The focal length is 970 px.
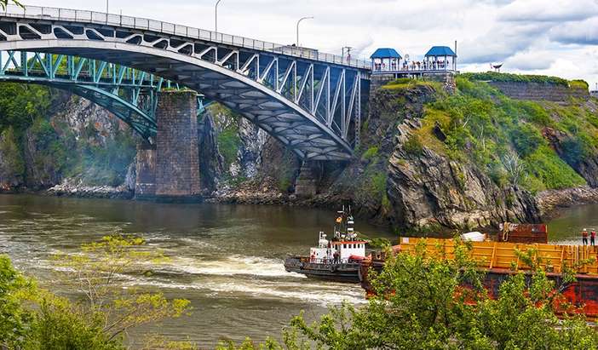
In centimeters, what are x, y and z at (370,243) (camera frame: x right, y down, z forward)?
(492, 472, 6625)

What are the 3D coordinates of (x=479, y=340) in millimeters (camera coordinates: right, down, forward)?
(4638, 4254, 24938)

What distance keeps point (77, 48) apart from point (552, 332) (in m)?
49.6

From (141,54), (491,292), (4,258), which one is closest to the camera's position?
(4,258)

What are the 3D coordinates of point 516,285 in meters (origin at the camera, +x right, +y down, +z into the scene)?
(6.11, 3.11, 27.20)

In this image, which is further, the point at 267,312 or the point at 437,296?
the point at 267,312

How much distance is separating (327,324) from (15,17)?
43477 mm

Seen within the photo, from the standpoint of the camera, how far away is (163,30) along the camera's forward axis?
75188 mm

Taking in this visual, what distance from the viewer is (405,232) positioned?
7775 cm

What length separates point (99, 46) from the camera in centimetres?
6806

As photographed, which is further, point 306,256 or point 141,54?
point 141,54

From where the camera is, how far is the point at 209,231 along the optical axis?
78062 mm

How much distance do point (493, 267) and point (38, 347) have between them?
25.0 m

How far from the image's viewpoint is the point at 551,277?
143 feet

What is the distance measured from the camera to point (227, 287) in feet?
176

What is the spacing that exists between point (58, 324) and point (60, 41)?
39884mm

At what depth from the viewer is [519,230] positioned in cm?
6462

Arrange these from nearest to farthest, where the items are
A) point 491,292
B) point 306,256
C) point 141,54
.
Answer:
point 491,292 → point 306,256 → point 141,54

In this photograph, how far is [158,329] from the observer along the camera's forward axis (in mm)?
43281

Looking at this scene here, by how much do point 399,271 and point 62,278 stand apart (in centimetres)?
2850

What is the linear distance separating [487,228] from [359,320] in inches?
2065

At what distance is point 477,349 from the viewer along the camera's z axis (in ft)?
82.7

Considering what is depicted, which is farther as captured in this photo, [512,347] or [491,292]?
[491,292]
